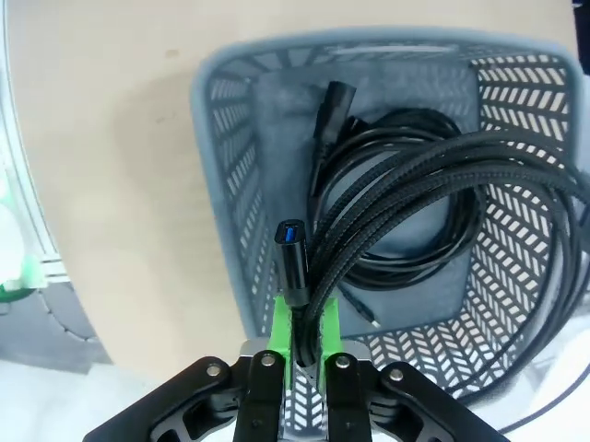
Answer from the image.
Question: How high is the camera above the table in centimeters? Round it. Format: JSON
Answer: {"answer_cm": 28}

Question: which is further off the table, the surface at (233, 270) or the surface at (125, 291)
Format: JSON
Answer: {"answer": "surface at (233, 270)"}

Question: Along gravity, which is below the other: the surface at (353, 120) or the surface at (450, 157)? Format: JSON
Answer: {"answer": "surface at (353, 120)"}

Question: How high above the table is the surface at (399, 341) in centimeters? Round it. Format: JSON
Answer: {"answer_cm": 2}

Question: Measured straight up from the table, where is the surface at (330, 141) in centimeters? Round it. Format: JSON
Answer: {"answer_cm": 3}

